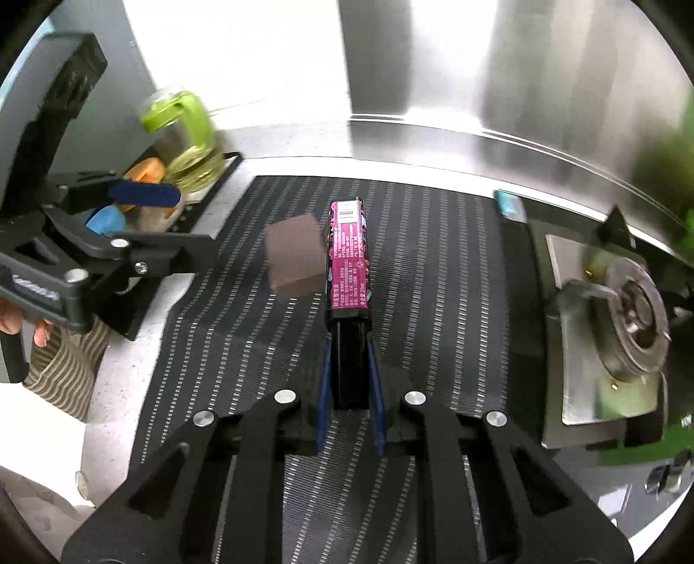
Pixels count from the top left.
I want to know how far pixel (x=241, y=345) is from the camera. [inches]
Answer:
8.1 in
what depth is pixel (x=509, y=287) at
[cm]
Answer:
20.6 cm
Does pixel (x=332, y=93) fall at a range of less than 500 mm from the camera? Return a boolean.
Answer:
true
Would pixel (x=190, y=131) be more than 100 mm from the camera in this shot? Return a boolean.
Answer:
true
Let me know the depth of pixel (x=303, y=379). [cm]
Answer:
8.7 cm
